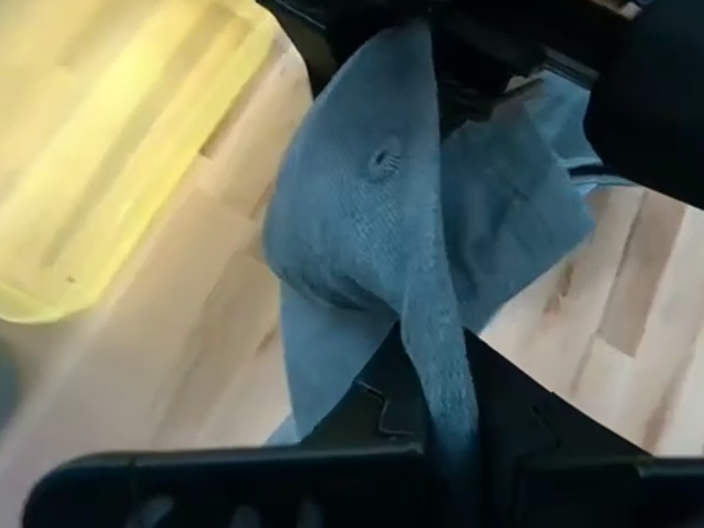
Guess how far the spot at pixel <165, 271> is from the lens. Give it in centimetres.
34.8 centimeters
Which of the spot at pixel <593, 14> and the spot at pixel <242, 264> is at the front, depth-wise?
the spot at pixel <593, 14>
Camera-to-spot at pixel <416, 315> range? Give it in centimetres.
8.8 centimeters
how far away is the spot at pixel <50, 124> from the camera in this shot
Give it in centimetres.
35.1 centimeters
